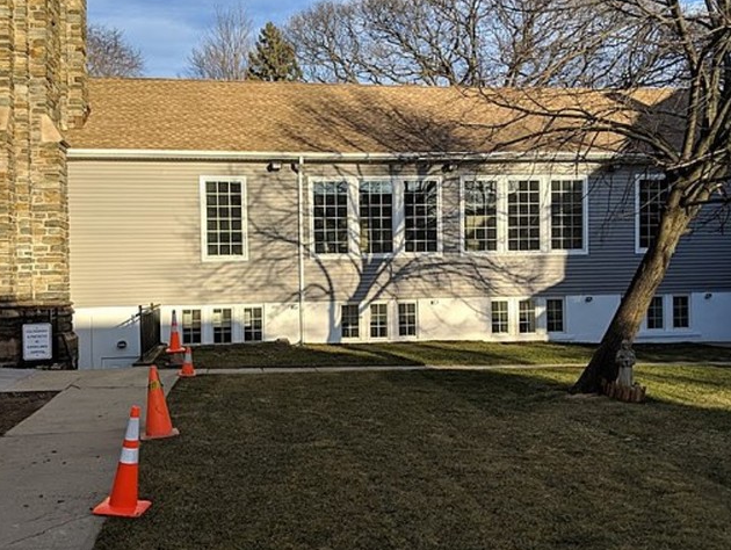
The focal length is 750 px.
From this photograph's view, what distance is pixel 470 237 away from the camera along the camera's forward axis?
16858 mm

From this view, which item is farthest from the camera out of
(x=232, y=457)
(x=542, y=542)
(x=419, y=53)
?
(x=419, y=53)

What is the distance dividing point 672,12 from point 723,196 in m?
2.57

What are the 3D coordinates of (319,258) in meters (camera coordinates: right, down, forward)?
(-1.00, -0.36, 16.16)

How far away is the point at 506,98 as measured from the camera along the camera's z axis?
1027cm

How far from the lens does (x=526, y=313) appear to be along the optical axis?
56.3 ft

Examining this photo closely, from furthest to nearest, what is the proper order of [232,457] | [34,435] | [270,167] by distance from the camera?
1. [270,167]
2. [34,435]
3. [232,457]

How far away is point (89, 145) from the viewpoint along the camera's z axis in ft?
49.1

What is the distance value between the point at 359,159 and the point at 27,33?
6.87m

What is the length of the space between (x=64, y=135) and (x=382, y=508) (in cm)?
1254

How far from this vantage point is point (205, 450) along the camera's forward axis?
663 centimetres

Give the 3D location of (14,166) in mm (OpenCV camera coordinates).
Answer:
(-6286, -1945, 13109)

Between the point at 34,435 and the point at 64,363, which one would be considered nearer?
the point at 34,435

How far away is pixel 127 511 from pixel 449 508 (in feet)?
6.99

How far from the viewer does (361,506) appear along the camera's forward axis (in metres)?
5.00

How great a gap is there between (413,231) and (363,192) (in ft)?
4.63

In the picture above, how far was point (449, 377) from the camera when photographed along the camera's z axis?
11.1 metres

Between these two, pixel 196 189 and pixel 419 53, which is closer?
pixel 196 189

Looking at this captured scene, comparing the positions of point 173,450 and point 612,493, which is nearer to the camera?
point 612,493

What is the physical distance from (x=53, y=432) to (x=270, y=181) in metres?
9.19

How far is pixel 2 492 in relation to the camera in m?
5.53

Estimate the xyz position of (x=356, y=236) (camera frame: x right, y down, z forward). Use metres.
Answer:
(-0.20, -0.85, 16.38)

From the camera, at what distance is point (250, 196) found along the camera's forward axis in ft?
52.1
